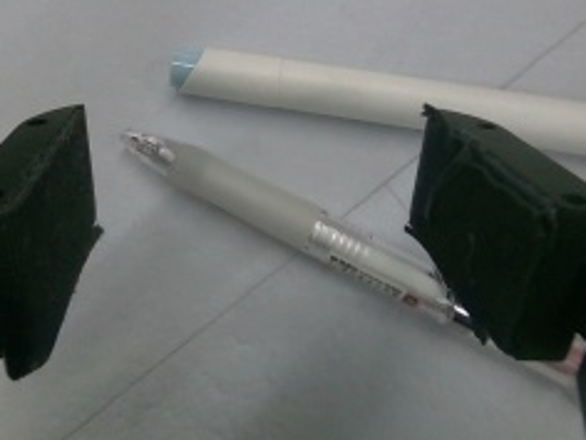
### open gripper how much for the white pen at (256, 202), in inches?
Close to 0.4 inches.

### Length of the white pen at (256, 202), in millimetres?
Probably 91 millimetres.

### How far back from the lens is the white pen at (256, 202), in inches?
The white pen at (256, 202) sits about 5.2 inches away.

